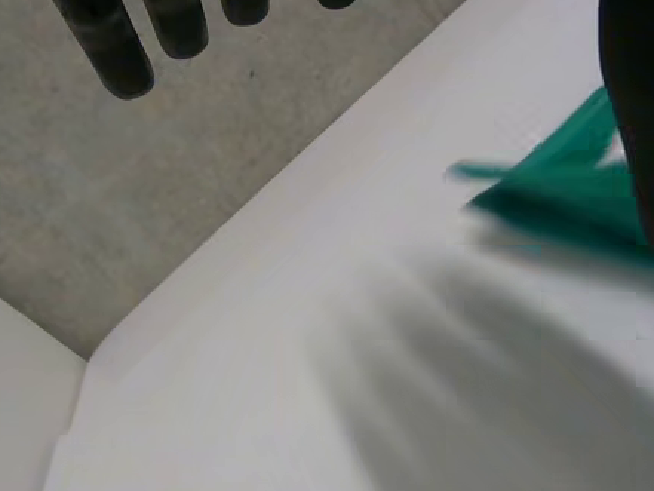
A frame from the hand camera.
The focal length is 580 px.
Tell me the distance from the viewpoint to point column 70, row 137.
[A] 37.6 cm
[B] 60.5 cm
[C] 23.4 cm
[D] 97.1 cm
=> B
which one closer to camera, point column 85, row 349 or point column 576, row 364?
[A] point column 85, row 349
[B] point column 576, row 364
=> B
At what distance from the camera does point column 104, row 454 appear?
[A] 42.5 cm
[B] 28.0 cm
[C] 64.4 cm
=> A
Distance of point column 273, row 244 from the lens?
[A] 50.7 cm
[B] 78.9 cm
=> A
So how far away from us is point column 233, row 260 in this picture?
[A] 54.9 cm
[B] 111.0 cm
=> A
Estimate how far from the lens point column 163, row 365 is.
[A] 47.9 cm
[B] 102.4 cm
=> A
